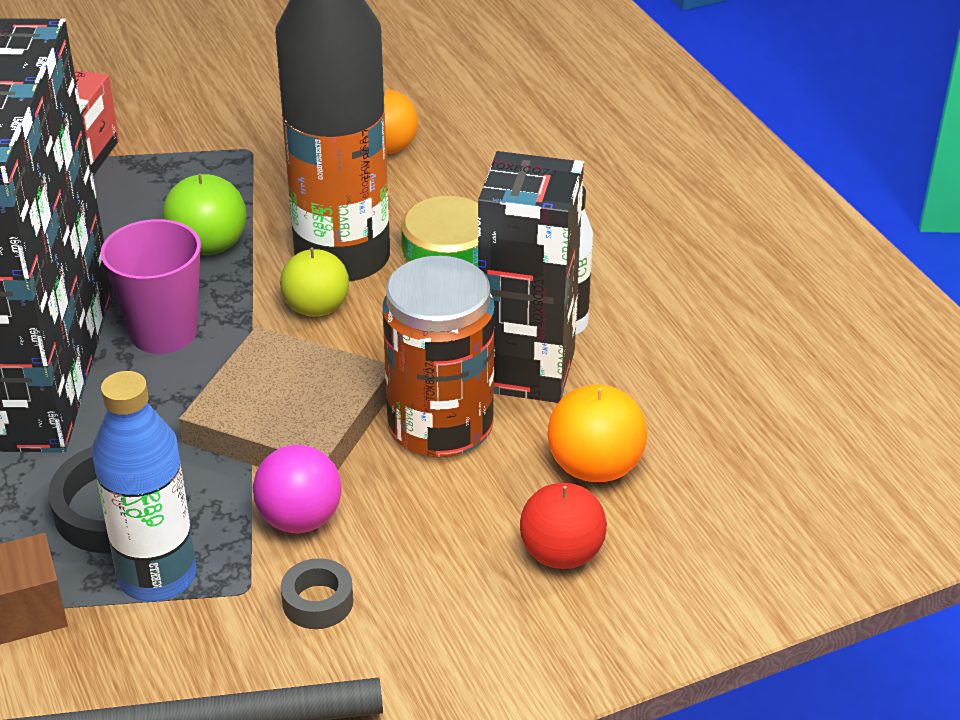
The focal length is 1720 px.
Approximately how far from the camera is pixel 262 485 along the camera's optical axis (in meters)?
1.28

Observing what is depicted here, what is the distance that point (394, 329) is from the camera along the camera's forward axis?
4.270ft

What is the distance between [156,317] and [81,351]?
67mm

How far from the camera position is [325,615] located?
1.23 m

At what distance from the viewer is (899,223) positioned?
3.13 m

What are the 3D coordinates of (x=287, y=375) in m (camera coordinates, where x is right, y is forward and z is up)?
(-0.157, 1.407, -0.013)

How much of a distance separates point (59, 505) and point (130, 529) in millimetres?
116

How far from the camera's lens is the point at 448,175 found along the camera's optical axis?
5.504ft

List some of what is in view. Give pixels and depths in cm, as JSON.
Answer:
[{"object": "can", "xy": [441, 229], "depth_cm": 155.1}, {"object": "box", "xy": [285, 400], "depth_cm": 138.4}]

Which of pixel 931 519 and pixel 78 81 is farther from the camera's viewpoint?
pixel 78 81

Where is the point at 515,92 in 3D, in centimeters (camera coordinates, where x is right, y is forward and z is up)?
(3.7, 179.4, 27.9)

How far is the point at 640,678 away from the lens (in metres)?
1.21

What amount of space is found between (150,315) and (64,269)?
0.10 m

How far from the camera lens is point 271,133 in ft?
5.69

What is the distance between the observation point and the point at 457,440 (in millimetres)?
1359

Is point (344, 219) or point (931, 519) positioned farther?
point (344, 219)

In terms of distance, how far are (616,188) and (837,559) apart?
50.5 cm

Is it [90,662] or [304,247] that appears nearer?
[90,662]
